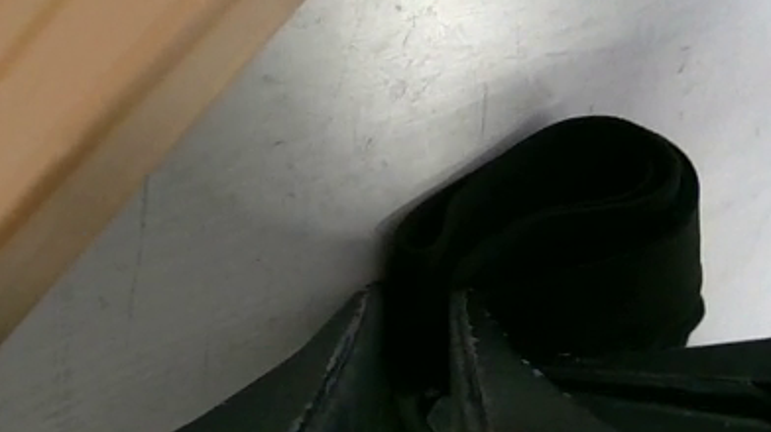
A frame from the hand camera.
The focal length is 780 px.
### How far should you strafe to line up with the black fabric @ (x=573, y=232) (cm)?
3.1 cm right

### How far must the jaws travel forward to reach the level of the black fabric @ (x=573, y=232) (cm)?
1.5 cm

